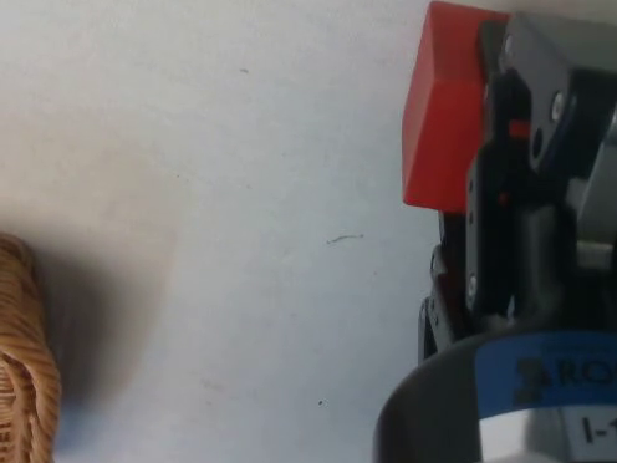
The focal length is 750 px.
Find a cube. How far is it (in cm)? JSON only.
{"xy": [442, 110], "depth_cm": 22.0}
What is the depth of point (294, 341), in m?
0.376
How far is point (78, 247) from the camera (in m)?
0.331
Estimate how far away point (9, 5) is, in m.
0.253
